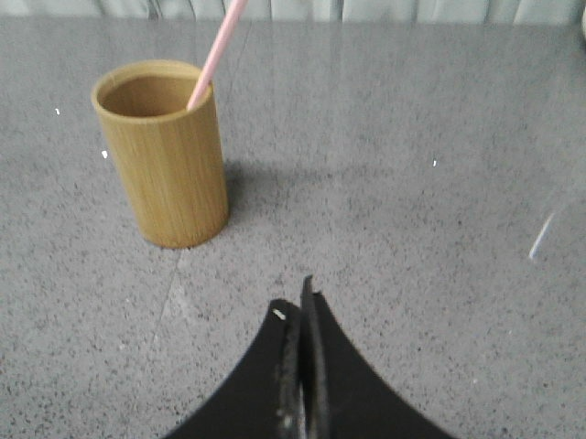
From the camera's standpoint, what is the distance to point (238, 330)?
1.074 feet

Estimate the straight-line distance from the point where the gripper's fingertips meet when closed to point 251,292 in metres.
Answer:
0.238

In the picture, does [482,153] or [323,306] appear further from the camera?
[482,153]

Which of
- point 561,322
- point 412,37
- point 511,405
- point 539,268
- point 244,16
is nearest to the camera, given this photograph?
point 511,405

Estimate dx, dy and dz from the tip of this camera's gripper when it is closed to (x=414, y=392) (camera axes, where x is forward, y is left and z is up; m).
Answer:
(0.179, -0.078, -0.088)

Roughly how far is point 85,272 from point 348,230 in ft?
0.720

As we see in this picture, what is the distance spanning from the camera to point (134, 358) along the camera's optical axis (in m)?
0.315

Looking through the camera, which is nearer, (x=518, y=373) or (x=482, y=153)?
(x=518, y=373)

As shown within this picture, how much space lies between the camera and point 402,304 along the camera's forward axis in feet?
1.120

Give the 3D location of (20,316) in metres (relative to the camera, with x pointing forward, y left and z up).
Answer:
(0.338, 0.200, -0.080)

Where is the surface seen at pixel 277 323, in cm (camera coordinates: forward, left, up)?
(9.7, 0.3, -2.5)

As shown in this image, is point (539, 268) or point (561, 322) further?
point (539, 268)

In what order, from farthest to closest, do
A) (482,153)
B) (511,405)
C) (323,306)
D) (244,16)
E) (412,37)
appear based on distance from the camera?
1. (244,16)
2. (412,37)
3. (482,153)
4. (511,405)
5. (323,306)

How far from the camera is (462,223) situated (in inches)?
15.65

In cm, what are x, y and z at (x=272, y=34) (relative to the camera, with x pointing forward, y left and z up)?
(66.3, 2.6, 25.6)

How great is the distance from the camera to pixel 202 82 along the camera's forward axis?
0.313 meters

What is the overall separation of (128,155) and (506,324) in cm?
29.3

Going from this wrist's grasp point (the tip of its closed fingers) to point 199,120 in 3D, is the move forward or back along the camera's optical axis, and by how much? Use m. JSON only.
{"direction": "forward", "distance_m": 0.192}

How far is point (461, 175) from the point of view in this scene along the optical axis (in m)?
0.442

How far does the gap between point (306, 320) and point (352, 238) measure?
0.958ft

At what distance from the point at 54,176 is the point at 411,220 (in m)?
0.345

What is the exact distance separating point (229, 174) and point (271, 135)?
0.245 ft

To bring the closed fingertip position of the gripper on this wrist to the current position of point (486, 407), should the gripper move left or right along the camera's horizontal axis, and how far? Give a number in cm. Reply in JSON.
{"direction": "right", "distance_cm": 12.2}

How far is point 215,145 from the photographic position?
340 mm

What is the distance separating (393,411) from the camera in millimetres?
67

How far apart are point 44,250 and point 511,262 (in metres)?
0.385

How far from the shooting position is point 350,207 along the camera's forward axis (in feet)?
1.353
